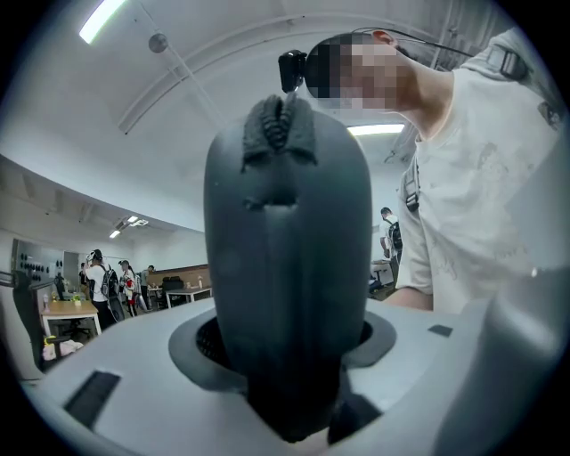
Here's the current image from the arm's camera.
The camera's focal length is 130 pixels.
Calculate the distance from the surface at (391, 161) to the surface at (191, 291).
=> approximately 6.58 m
Calculate the distance from the surface at (233, 118) to the surface at (199, 194).
=> approximately 2.03 m
Calculate the distance from the surface at (373, 135) to the surface at (378, 148).
=> approximately 0.51 m
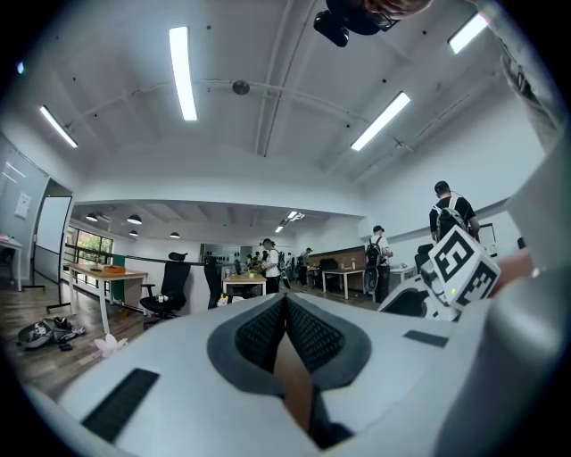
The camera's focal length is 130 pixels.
Calculate the distance from the surface at (212, 194) to the surface at (313, 240).
=> approximately 4.49 m
Calculate the distance from the surface at (211, 204) to the surface at (219, 165).
=> approximately 0.87 m
Calculate the distance from the surface at (181, 166) to the surface at (378, 159).
=> approximately 4.35 m
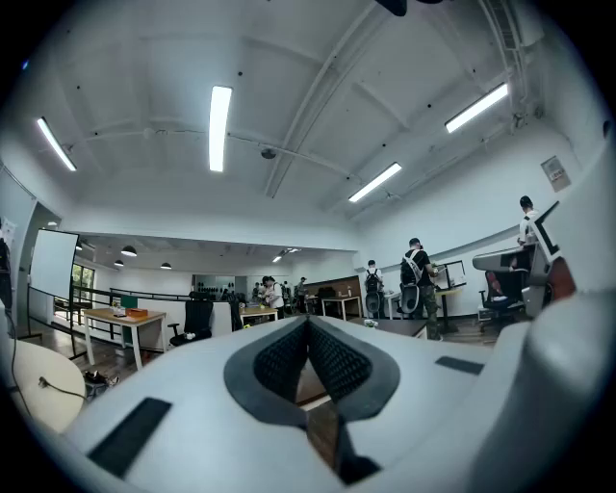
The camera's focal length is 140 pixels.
Calculate the distance from the surface at (263, 192) to the surface at (229, 267).
=> approximately 3.48 m
Calculate the distance from the surface at (256, 187) to the surface at (373, 311).
=> approximately 3.98 m
Calculate the distance from the surface at (397, 186) to the surface at (218, 195).
=> approximately 4.23 m
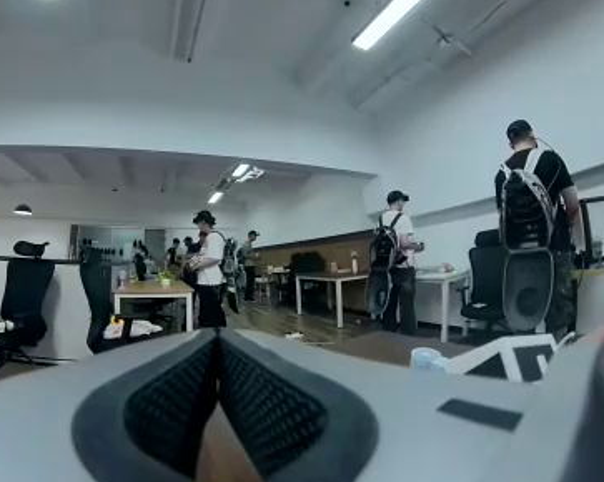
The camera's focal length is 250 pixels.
Calculate the distance from the surface at (253, 321) to the surface at (50, 359).
=> approximately 3.08 m
Calculate the distance from the surface at (24, 115) to the surface at (411, 77).
=> approximately 4.53 m
Calculate the distance from the surface at (282, 10) to the surface at (197, 97).
=> approximately 1.32 m
